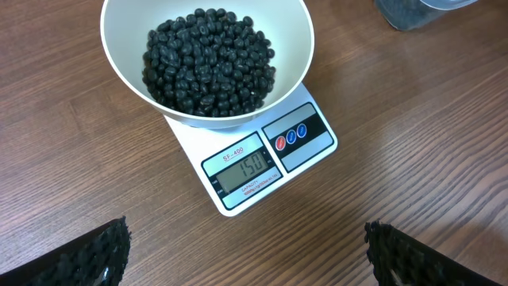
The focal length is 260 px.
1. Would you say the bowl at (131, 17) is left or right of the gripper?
Should be left.
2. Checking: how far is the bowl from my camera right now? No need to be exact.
It's roughly 0.22m from the lens.
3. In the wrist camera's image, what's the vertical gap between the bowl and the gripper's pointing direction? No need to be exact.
Should be 0.07m up.
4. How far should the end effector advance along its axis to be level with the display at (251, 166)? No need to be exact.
That'd be 0.16m.
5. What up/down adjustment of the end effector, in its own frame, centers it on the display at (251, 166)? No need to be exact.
The gripper should go 0.07m down.
